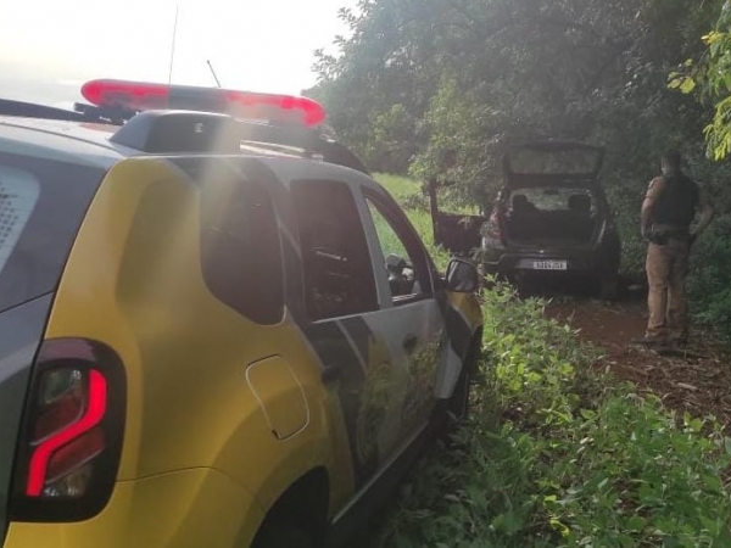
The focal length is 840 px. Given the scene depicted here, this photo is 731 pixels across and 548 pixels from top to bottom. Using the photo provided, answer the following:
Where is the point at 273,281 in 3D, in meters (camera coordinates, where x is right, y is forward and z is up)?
(-0.27, 2.43, -0.02)

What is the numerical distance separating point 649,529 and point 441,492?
97cm

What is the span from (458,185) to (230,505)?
13.0 metres

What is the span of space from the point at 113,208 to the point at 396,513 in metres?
2.29

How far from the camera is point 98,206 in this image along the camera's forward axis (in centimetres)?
192

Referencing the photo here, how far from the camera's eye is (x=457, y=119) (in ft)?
46.0

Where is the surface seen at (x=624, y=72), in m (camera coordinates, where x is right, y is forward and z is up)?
(3.84, 12.43, 2.99)

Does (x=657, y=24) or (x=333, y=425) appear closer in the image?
(x=333, y=425)

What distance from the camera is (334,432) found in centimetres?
262

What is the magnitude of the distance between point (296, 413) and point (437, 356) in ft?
6.11

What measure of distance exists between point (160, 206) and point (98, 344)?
410 mm

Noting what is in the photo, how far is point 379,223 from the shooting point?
452cm

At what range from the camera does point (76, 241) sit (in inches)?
73.5

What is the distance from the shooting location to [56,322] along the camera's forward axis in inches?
70.0

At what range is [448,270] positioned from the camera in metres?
4.40

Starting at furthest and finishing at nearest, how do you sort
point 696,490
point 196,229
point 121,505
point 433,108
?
point 433,108
point 696,490
point 196,229
point 121,505

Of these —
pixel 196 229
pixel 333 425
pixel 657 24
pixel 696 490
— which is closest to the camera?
pixel 196 229

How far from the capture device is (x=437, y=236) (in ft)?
41.1

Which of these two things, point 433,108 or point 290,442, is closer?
point 290,442

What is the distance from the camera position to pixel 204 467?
6.39 ft

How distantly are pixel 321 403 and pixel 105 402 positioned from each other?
0.85m

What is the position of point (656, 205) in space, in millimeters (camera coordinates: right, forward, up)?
(2657, 7672, 629)

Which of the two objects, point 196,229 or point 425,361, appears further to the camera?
point 425,361
